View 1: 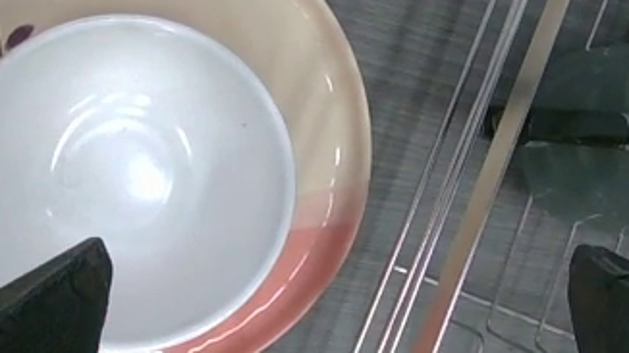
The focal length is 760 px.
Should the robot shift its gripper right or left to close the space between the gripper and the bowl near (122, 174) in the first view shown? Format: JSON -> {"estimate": "left"}
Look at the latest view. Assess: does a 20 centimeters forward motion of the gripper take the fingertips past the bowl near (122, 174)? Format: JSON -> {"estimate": true}
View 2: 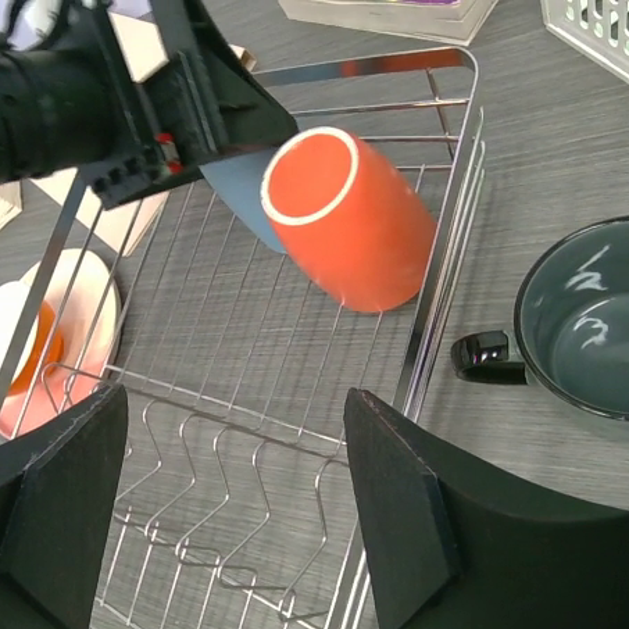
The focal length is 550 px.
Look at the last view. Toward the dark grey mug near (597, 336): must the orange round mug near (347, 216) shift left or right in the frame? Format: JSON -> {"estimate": "right"}
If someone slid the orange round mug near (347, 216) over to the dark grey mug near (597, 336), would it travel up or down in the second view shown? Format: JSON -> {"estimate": "down"}
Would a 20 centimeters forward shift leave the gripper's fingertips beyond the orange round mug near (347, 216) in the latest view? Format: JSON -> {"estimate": true}
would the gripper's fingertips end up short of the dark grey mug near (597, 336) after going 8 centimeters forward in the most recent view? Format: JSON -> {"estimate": true}
